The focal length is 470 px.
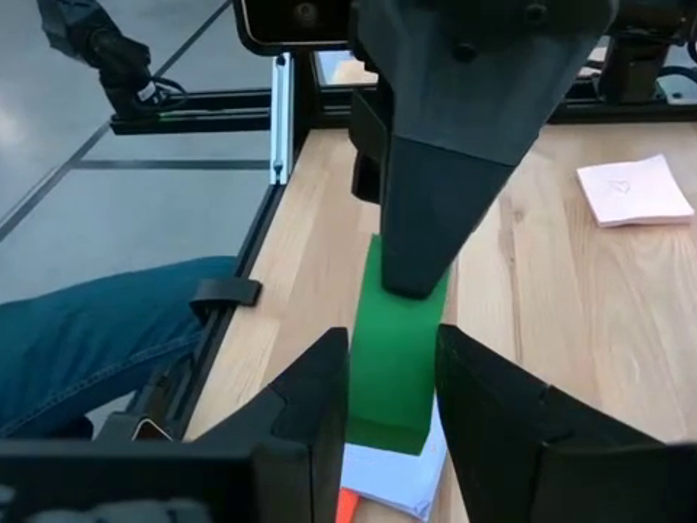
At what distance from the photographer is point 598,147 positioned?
18.99 inches

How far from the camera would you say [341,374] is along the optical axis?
8.4 cm

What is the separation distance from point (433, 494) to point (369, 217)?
0.255m

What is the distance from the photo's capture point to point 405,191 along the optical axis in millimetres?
114

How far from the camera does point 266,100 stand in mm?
605

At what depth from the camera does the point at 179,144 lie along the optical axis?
2.108 m

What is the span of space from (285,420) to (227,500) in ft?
0.090

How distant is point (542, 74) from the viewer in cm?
11.3

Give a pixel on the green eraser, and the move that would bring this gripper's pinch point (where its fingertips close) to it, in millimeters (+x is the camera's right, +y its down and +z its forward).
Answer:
[394,362], offset (1, 5, 0)

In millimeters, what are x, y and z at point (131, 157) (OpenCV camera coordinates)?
(-966, -462, 2079)

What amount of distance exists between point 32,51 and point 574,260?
373.9 cm

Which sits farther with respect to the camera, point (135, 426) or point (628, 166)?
point (628, 166)

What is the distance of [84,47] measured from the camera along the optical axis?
0.537 meters

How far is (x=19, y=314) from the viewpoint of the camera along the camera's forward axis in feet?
2.057

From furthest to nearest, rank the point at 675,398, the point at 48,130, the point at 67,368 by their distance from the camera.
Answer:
the point at 48,130 → the point at 67,368 → the point at 675,398

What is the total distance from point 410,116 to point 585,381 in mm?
272

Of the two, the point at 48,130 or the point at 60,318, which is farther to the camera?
the point at 48,130

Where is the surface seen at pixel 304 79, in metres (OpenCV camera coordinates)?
(-0.050, -0.205, 0.529)
